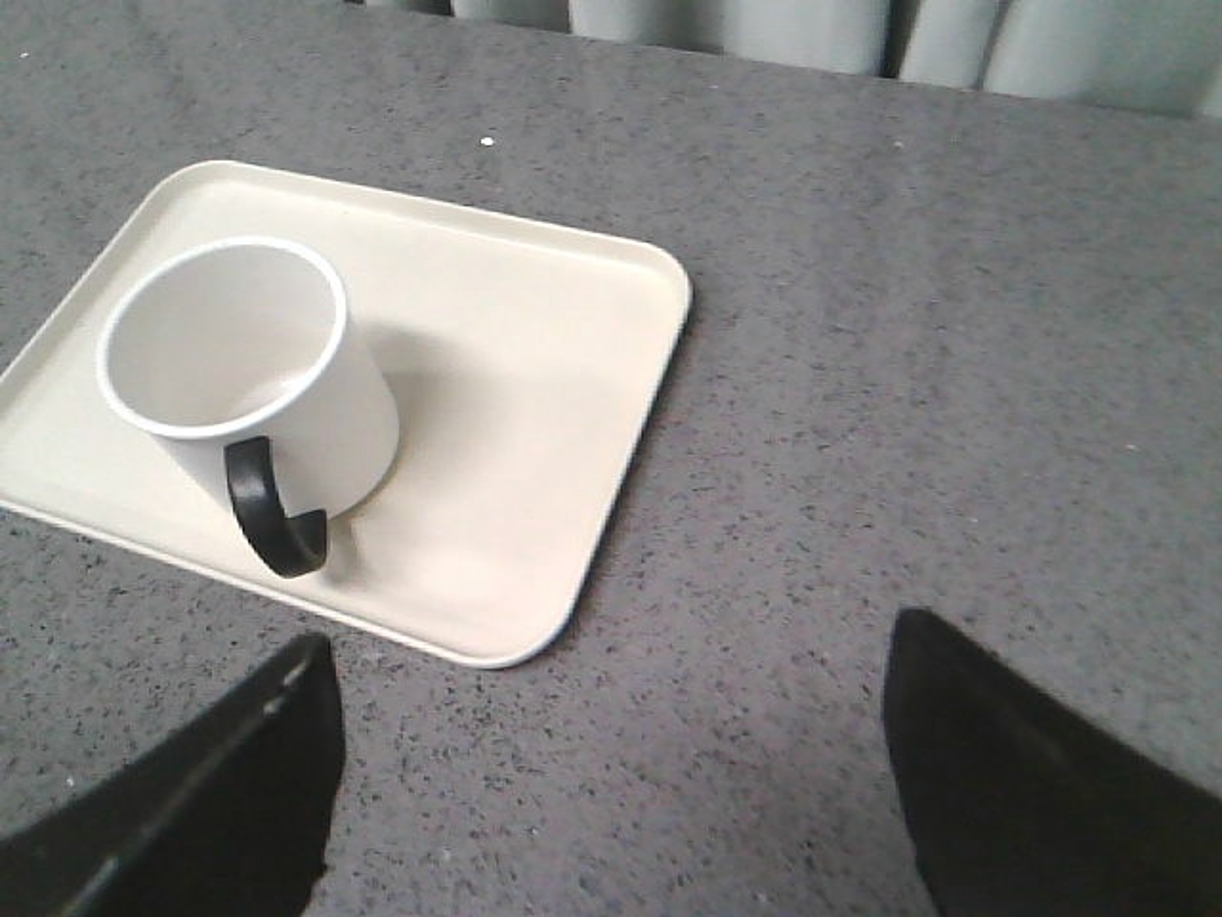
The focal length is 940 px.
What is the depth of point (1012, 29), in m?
0.487
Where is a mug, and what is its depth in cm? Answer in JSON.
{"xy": [235, 358], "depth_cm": 41.6}
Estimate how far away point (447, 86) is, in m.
0.558
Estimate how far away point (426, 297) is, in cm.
46.5
